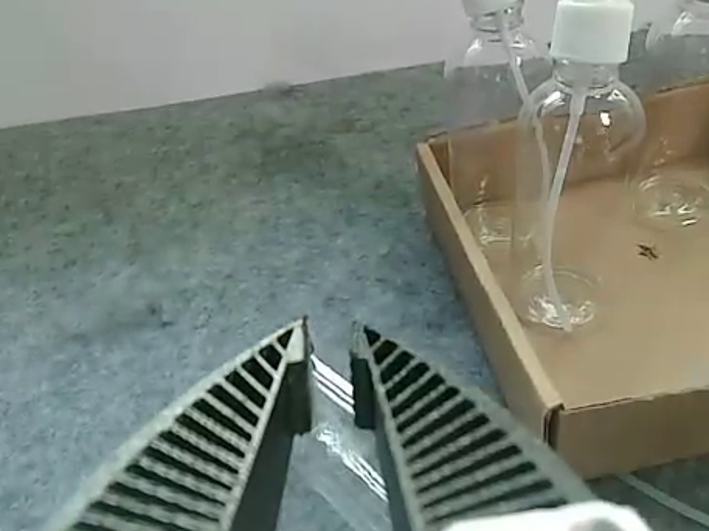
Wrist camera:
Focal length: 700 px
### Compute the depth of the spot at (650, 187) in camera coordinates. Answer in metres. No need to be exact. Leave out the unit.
0.33

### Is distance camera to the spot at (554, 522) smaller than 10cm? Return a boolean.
true

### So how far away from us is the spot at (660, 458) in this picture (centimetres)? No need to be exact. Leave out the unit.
22

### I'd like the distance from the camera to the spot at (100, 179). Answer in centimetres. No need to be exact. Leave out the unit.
40

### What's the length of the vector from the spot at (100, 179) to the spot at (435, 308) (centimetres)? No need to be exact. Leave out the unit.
22

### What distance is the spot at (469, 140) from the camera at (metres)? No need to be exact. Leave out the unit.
0.30

